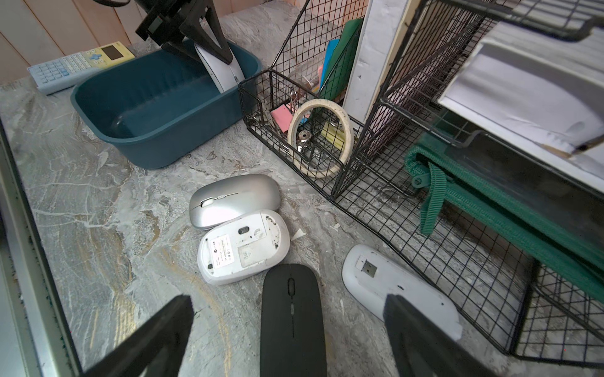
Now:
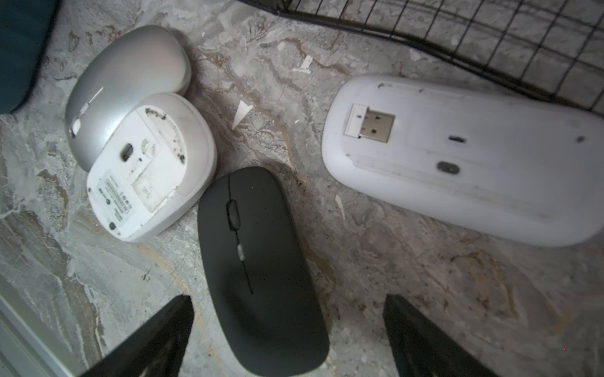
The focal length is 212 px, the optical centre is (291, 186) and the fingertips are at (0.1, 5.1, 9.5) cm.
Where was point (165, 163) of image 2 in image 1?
[265, 244]
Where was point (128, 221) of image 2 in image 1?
[223, 267]
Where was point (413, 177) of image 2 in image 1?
[383, 298]
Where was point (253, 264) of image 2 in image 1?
[298, 319]
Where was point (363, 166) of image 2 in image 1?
[362, 285]
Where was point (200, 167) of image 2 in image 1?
[281, 254]
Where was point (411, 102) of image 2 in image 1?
[384, 264]
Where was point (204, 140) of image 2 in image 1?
[287, 242]
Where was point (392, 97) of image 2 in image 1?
[376, 259]
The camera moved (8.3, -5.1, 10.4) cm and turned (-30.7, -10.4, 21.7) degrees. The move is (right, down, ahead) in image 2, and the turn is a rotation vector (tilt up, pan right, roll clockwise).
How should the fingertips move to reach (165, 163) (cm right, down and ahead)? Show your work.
Same point in image 1: (265, 244)
Lens distortion: small
Without the rotation = (265, 244) rotated by (30.7, 10.4, -21.7) degrees = (305, 128)
Shift in x = 305 - 165 = 140 px
Pixels from centre = 305 - 291 = 14 px
Depth = (focal length * move right - pixels from centre * move ahead) / shift = (212 * 8.3 - 14 * 10.4) / 140 = (1759.6 - 145.6) / 140 = 1614 / 140 = 11.5 cm
Right of the camera: about -6.8 cm
Down from the camera: about -1.1 cm
From the fingertips = (right, down, depth) - fingertips = (-6.8, -1.1, 11.5) - (0.1, 5.1, 9.5) = (-6.9, -6.2, 2.0) cm
Between the fingers? no
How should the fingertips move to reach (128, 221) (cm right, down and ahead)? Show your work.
Same point in image 1: (223, 267)
Lens distortion: small
Without the rotation = (223, 267) rotated by (30.7, 10.4, -21.7) degrees = (277, 161)
Shift in x = 277 - 128 = 149 px
Pixels from centre = 277 - 291 = -14 px
Depth = (focal length * move right - pixels from centre * move ahead) / shift = (212 * 8.3 - (-14) * 10.4) / 149 = (1759.6 - (-145.6)) / 149 = 1905.2 / 149 = 12.8 cm
Right of the camera = (x - centre x) * depth / focal length = (128 - 291) * 12.8 / 212 = -9.8 cm
Down from the camera = (y - centre y) * depth / focal length = (221 - 186) * 12.8 / 212 = 2.1 cm
From the fingertips = (right, down, depth) - fingertips = (-9.8, 2.1, 12.8) - (0.1, 5.1, 9.5) = (-9.9, -3.0, 3.3) cm
Between the fingers? no
